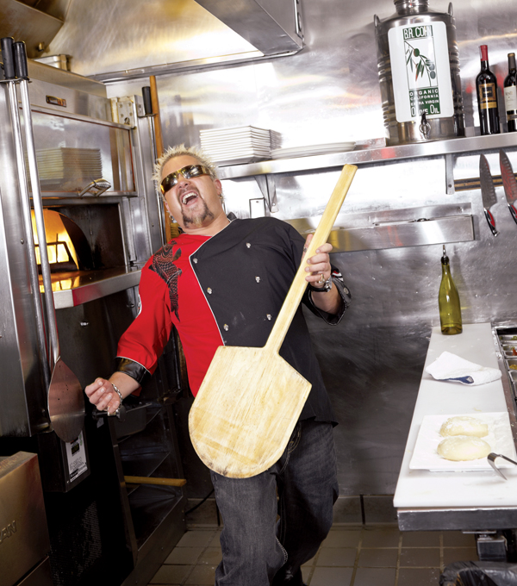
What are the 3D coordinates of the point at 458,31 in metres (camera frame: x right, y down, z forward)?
(0.90, -1.17, 2.76)

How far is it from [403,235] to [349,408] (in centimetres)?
92

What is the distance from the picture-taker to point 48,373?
78.9 inches

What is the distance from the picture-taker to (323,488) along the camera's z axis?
88.7 inches

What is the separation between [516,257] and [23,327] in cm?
214

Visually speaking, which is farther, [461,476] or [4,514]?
[4,514]

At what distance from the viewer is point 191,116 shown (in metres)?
3.14

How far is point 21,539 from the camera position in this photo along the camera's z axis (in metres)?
1.84

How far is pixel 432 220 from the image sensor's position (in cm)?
277

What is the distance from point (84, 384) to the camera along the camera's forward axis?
95.9 inches

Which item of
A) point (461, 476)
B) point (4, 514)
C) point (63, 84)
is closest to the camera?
point (461, 476)

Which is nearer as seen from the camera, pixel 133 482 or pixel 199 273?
pixel 199 273

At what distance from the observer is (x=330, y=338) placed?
3098 millimetres

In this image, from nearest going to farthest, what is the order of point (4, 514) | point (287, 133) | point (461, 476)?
point (461, 476) → point (4, 514) → point (287, 133)

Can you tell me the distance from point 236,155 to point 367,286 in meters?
0.89

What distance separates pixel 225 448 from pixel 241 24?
1692 mm

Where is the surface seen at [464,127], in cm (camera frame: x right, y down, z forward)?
(89, -72, 269)

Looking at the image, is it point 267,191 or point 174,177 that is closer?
point 174,177

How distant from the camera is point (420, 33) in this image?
8.26 feet

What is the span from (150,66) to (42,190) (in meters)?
1.20

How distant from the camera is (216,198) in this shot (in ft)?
7.75

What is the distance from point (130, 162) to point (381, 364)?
5.14 ft

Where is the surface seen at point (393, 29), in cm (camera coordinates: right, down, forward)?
(56, -109, 256)
